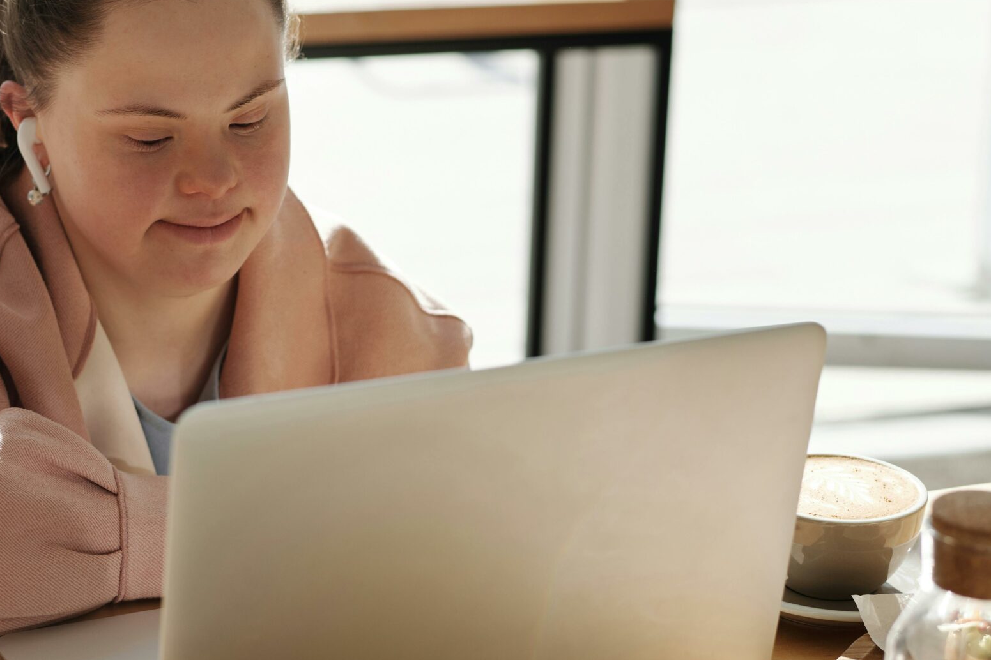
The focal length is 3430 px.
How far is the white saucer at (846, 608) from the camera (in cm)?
195.8
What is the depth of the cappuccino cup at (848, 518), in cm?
196.5
